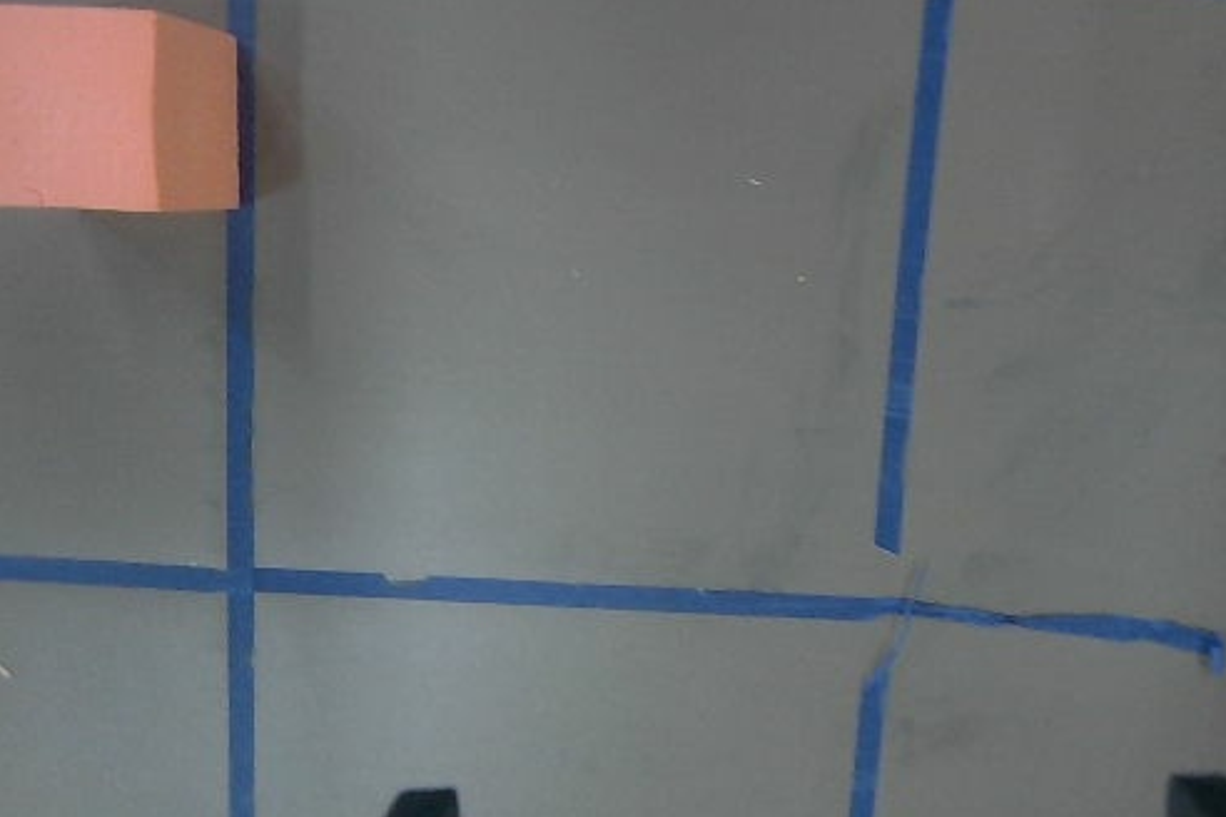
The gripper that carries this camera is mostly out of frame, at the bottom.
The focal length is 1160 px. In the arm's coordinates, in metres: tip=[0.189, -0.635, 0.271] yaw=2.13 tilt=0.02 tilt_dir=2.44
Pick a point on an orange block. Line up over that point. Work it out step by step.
Orange block: at (98, 108)
Where the gripper would land: (745, 475)
Gap right in the image ≈ -0.197 m
Gap up in the image ≈ 0.129 m
Image right, in the arm's axes = (cos(yaw), sin(yaw)) = (cos(2.13), sin(2.13)) = (-0.531, 0.848)
Image up, in the arm's axes = (-sin(yaw), cos(yaw)) = (-0.848, -0.531)
Move = gap right * image right + gap up * image up = -0.197 * (-0.531, 0.848) + 0.129 * (-0.848, -0.531) = (-0.005, -0.236) m
Target = tip + move = (0.189, -0.635) + (-0.005, -0.236) = (0.184, -0.871) m
Distance to move = sqrt((-0.005)^2 + (-0.236)^2) = 0.236 m
Lined up before moving (within 0.02 m)? 0.236 >= 0.02, so no
